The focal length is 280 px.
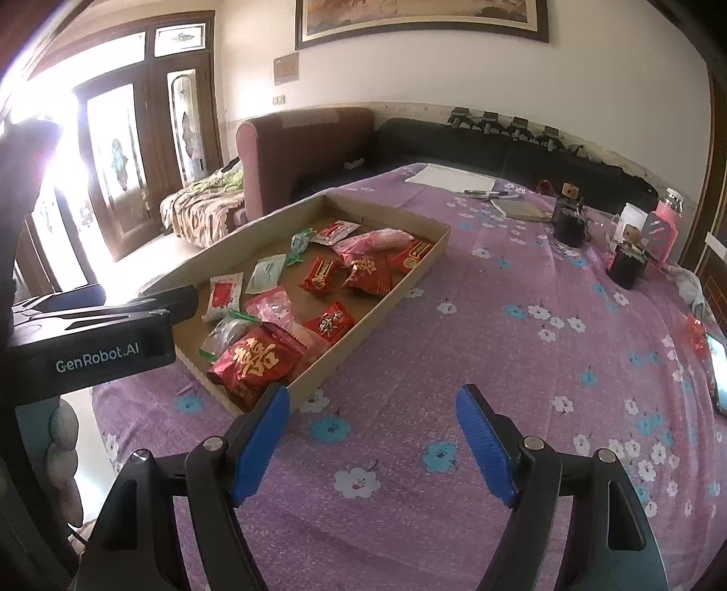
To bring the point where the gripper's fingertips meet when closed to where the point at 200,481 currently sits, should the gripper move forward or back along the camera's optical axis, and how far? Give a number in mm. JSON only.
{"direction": "back", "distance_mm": 77}

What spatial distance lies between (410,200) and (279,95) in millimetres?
2459

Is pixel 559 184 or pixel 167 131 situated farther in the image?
pixel 167 131

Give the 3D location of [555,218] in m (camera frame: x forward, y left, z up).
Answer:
(0.429, -0.352, 0.178)

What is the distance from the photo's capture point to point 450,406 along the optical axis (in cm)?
18.3

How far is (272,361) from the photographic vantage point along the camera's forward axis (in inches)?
7.26

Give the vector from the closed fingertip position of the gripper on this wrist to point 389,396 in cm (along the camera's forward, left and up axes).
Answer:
(6.1, -1.2, -2.2)

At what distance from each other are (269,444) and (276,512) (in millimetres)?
79

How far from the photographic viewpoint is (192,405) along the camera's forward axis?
0.170 metres

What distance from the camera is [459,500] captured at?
131 millimetres

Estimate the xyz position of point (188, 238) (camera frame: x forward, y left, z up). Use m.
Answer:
(1.884, 1.488, 0.600)

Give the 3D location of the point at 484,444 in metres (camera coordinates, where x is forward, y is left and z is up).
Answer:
(0.080, -0.038, -0.044)

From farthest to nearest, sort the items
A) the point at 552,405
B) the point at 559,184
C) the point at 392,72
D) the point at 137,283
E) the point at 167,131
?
the point at 167,131 → the point at 137,283 → the point at 392,72 → the point at 559,184 → the point at 552,405

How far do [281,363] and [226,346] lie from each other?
0.170ft

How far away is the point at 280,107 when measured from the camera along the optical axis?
1.984 m

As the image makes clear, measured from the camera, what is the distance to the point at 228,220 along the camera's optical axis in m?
1.476

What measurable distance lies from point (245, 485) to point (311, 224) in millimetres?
373

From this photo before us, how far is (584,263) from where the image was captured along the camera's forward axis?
32.7 cm

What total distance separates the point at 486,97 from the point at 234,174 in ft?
6.428

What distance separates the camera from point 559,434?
15.7cm

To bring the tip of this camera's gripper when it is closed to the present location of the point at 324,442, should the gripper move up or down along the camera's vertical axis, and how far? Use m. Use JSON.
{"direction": "down", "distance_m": 0.046}

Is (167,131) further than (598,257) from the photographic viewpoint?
Yes

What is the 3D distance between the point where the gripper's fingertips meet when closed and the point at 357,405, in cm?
6.1

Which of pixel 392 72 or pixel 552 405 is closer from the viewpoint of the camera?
pixel 552 405

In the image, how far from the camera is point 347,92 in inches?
64.04

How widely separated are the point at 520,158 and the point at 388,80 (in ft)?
3.486

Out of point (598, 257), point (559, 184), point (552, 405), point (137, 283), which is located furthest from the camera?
point (137, 283)
